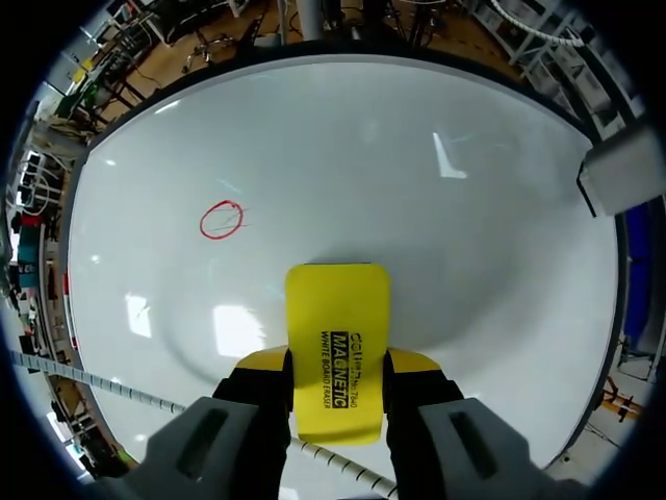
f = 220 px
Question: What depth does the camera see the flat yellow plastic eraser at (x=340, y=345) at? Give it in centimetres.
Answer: 9.5 centimetres

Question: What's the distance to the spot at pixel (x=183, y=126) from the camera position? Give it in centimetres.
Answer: 13.9 centimetres

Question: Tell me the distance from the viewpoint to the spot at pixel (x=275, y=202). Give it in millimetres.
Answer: 130 millimetres

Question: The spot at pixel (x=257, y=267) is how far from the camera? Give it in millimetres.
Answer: 128 millimetres

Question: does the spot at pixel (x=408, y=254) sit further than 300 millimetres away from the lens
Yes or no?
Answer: no

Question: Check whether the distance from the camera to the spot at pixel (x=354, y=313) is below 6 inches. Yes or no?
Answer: yes

